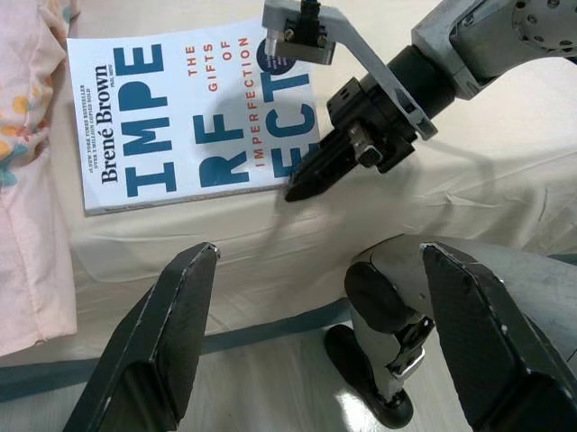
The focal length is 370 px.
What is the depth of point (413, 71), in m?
0.245
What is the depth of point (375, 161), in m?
0.251
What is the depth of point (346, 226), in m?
0.341
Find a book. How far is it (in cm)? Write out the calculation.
Pixel: (189, 114)
Opposite edges: (77, 127), (313, 102)
Apparent size = sqrt((313 - 77)^2 + (127 - 102)^2) = 237 px
Real size ≈ 20.6 cm
Distance = focal length * real size / apparent size = 370 * 20.6 / 237 = 32.2 cm
